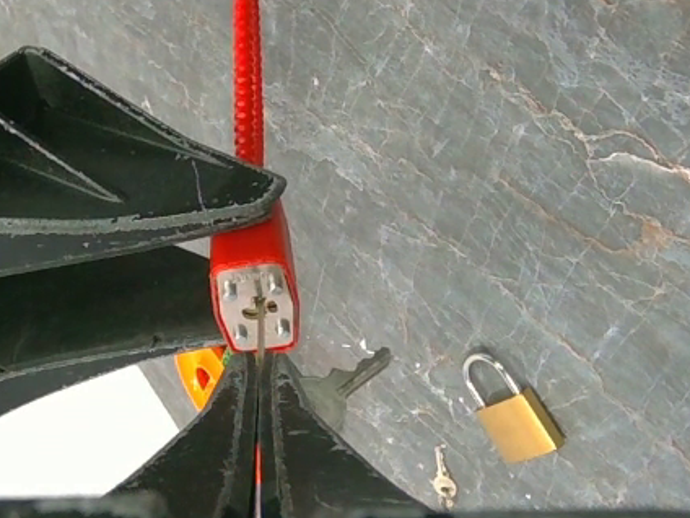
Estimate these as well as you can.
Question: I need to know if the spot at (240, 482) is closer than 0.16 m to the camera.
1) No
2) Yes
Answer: 2) Yes

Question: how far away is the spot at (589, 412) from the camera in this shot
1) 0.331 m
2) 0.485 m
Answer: 1) 0.331 m

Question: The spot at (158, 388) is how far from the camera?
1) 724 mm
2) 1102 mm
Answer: 1) 724 mm

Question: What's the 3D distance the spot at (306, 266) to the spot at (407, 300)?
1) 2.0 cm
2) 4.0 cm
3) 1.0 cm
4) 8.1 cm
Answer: 4) 8.1 cm

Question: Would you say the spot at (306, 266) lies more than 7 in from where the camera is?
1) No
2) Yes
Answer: 2) Yes

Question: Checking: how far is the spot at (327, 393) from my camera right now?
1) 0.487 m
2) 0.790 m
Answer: 1) 0.487 m

